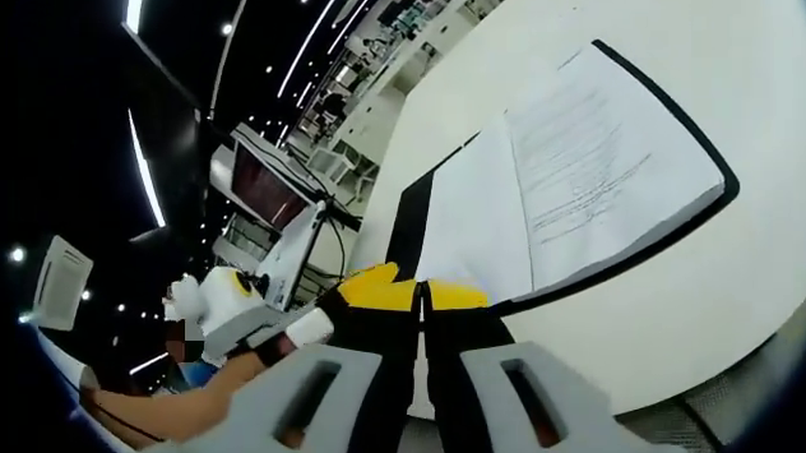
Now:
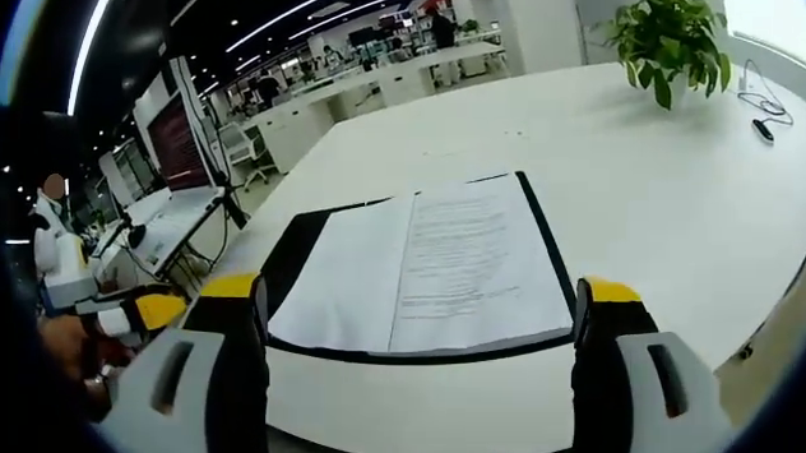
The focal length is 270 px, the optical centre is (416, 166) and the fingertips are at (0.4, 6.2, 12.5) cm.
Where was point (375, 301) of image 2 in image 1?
[505, 239]
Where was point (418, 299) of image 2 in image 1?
[548, 216]
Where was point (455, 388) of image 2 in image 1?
[620, 310]
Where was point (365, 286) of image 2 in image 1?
[489, 227]
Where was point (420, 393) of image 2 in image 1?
[579, 328]
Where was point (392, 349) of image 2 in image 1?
[536, 286]
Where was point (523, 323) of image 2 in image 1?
[673, 196]
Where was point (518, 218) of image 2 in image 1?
[615, 84]
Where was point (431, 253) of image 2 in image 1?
[543, 160]
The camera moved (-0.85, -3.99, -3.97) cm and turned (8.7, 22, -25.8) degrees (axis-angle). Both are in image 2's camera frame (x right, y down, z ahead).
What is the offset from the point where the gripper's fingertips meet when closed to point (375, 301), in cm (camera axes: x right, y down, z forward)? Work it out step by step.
Match in image 1: (505, 239)
Lens distortion: too large to triangulate
Depth ≈ 29.9 cm
Right of the camera ≈ -5.0 cm
Down from the camera ≈ 16.6 cm
From the fingertips = (right, down, depth) − fingertips = (-5.0, 16.6, 29.9) − (0.4, 6.2, 12.5) = (-5.4, 10.4, 17.4) cm
Would closing now pinch that exact spot? no
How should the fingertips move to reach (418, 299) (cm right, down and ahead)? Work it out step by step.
Match in image 1: (548, 216)
Lens distortion: too large to triangulate
Depth ≈ 28.5 cm
Right of the camera ≈ 0.3 cm
Down from the camera ≈ 15.4 cm
From the fingertips = (right, down, depth) − fingertips = (0.3, 15.4, 28.5) − (0.4, 6.2, 12.5) = (-0.1, 9.2, 16.0) cm
Would closing now pinch that exact spot? no
